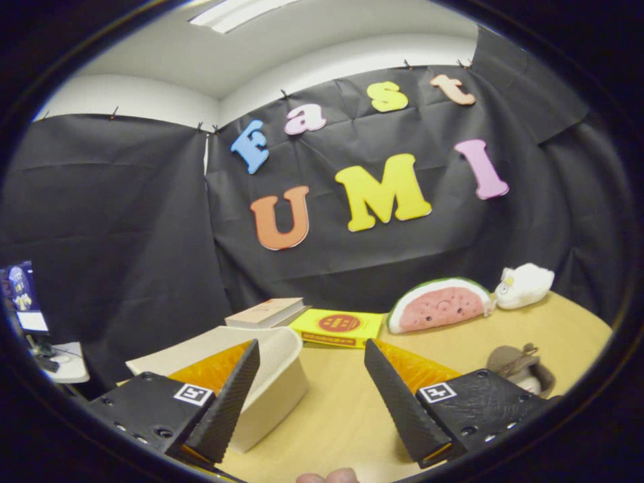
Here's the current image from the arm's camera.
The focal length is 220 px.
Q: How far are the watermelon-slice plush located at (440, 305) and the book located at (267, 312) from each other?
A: Taking depth into account, the watermelon-slice plush located at (440, 305) and the book located at (267, 312) are 53.1 cm apart.
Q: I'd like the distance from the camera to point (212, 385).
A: In camera coordinates, point (212, 385) has a depth of 7.4 cm.
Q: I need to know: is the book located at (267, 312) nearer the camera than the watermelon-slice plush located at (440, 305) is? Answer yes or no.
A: No.
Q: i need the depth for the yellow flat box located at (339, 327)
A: Along the camera's viewing axis, the yellow flat box located at (339, 327) is 56.2 cm out.
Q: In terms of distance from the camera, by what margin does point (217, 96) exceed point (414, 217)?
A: The difference in camera distance, point (217, 96) minus point (414, 217), is 49.8 cm.
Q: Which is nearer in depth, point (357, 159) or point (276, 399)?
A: When point (357, 159) and point (276, 399) are compared by distance to the camera, the closer is point (276, 399).
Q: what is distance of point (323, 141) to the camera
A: Point (323, 141) appears at a camera distance of 94.9 cm.
